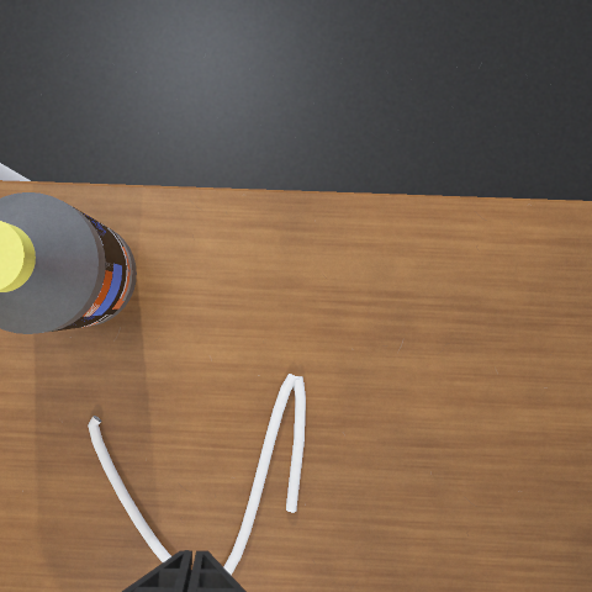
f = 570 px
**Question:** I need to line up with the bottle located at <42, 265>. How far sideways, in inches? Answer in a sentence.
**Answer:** The side offset from the fingertips to the bottle located at <42, 265> works out to 3.0 inches to the left.

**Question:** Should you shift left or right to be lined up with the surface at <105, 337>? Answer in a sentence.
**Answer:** To line up with the surface at <105, 337>, the gripper must shift left.

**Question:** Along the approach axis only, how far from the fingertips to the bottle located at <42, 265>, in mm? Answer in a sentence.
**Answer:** The approach depth from the fingertips to the bottle located at <42, 265> is about 107 millimetres.

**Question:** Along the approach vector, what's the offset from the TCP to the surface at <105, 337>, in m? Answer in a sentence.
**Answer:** Along where the gripper points, the separation between its tips and the surface at <105, 337> is 0.231 metres.

